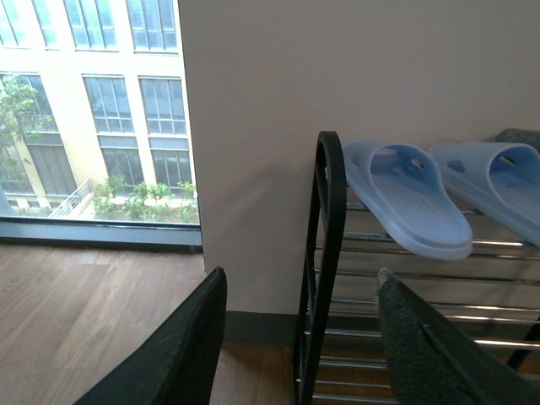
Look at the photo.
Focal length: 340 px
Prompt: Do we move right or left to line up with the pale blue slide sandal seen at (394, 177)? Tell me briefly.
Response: Right, no doubt.

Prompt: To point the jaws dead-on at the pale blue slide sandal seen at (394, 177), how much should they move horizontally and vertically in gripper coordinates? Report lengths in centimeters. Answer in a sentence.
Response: Move 14.4 cm right and 10.4 cm down.

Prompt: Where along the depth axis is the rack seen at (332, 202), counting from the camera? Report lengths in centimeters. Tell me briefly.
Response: Approximately 31.6 cm.

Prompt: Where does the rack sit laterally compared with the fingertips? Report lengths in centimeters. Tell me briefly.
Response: Roughly 5.1 cm right for the rack.

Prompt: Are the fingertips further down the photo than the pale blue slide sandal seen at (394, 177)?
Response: Yes.

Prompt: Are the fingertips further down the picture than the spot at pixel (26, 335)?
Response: No.

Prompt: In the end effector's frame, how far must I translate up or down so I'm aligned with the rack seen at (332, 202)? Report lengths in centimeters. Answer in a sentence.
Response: It's 8.5 cm down in the gripper's frame.

